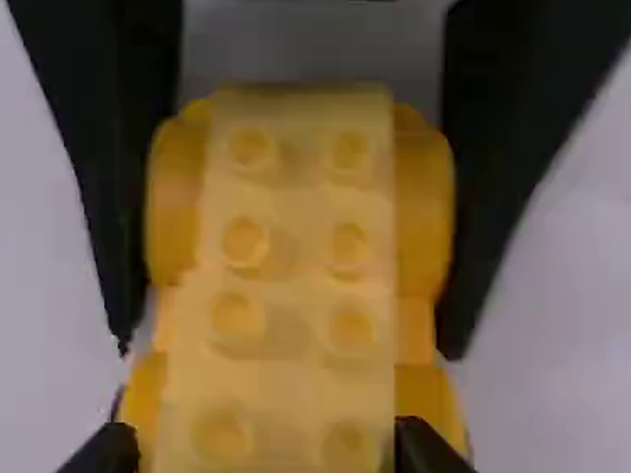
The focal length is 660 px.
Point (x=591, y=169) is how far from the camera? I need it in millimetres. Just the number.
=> 159
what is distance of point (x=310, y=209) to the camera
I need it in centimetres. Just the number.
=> 11
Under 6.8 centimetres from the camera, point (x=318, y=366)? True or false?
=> False.
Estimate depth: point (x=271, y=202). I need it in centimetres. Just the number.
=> 11
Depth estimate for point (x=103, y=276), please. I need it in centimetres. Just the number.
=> 12
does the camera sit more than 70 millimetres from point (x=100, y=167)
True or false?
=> True.
